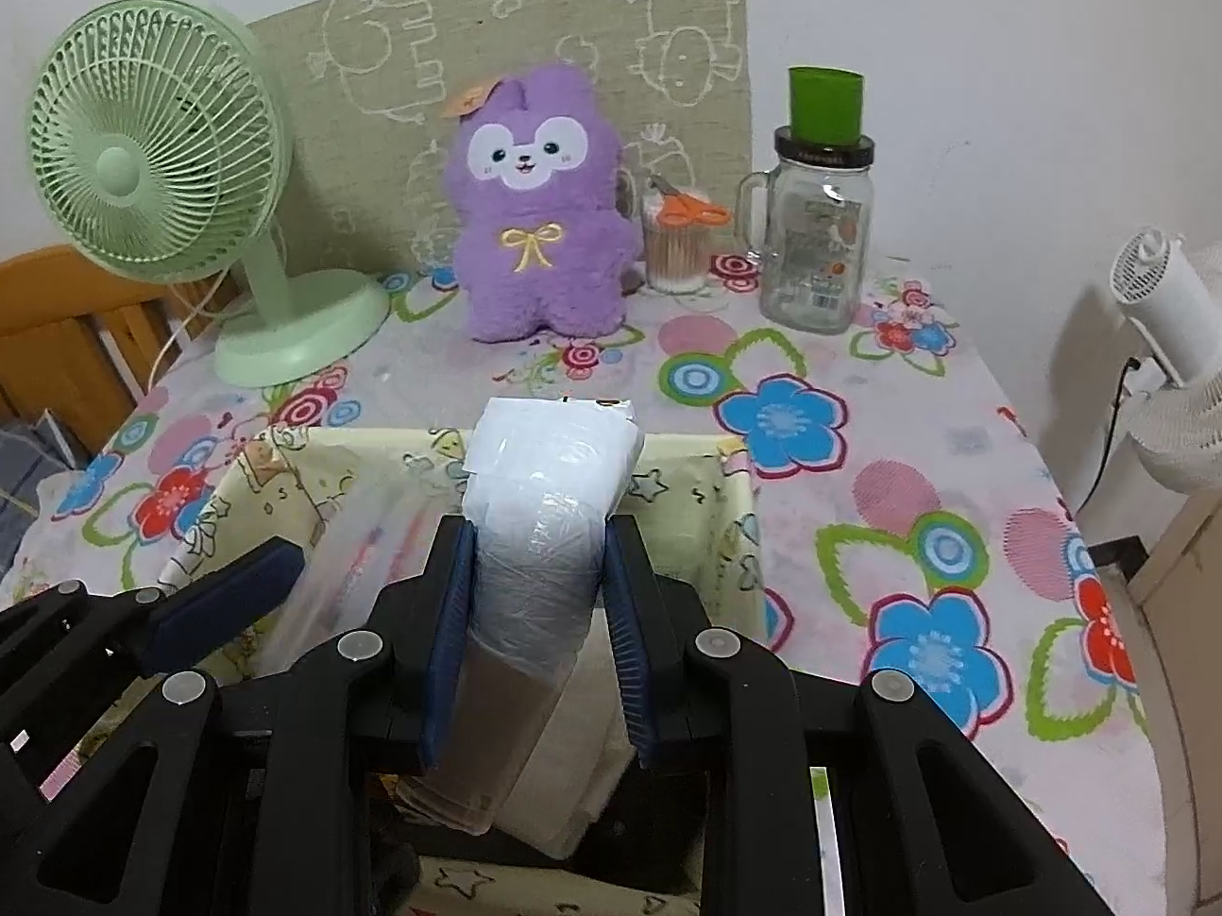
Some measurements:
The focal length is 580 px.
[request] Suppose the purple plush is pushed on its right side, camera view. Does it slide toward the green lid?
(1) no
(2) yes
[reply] 1
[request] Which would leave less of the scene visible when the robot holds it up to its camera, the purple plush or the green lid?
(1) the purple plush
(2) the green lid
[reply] 1
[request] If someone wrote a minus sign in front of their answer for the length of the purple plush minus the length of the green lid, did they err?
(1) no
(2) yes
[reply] 2
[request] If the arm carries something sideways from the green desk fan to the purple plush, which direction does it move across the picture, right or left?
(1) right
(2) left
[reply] 1
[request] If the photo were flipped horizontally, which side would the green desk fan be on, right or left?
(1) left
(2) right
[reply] 2
